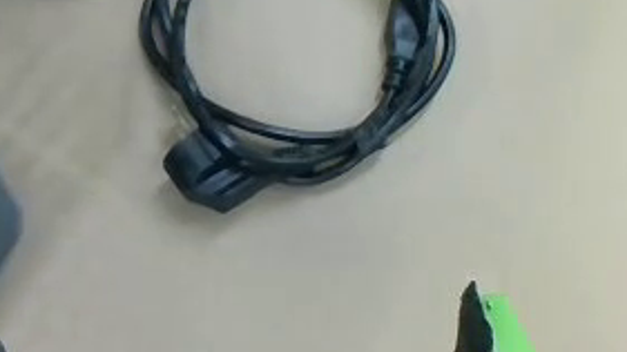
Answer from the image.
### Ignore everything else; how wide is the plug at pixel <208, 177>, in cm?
2.8 cm.

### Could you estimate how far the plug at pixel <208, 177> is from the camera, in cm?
37.0 cm.

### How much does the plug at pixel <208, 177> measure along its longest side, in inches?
1.6 in.

